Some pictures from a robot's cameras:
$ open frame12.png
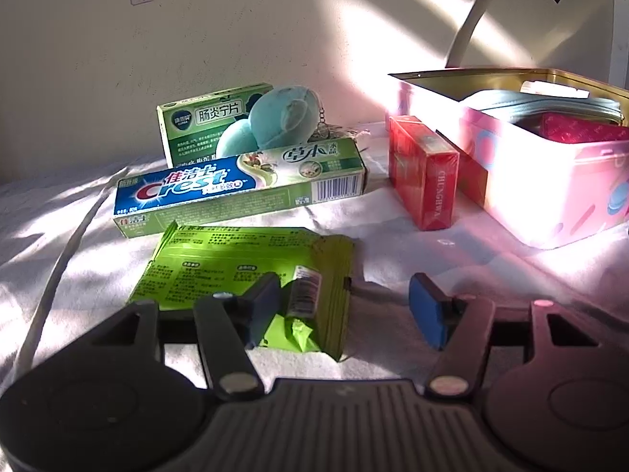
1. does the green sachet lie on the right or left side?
Left
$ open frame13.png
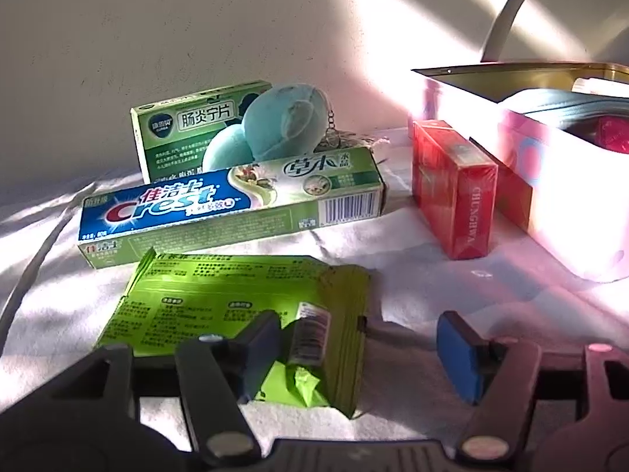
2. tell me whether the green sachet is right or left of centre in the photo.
Left
